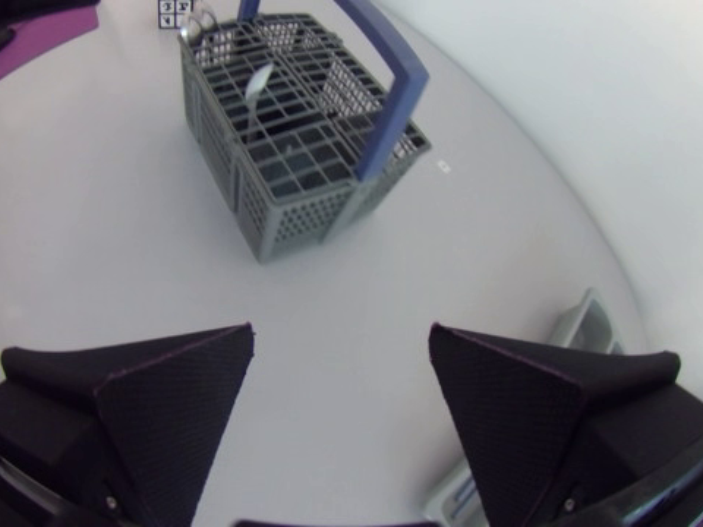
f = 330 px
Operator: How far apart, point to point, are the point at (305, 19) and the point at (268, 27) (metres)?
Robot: About 0.05 m.
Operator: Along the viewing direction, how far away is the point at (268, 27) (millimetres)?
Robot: About 256 mm.
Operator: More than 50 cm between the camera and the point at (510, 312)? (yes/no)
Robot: No.
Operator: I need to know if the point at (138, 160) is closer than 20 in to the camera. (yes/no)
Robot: Yes.
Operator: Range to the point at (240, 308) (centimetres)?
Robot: About 28 cm.
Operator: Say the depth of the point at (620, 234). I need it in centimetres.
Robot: About 51 cm.
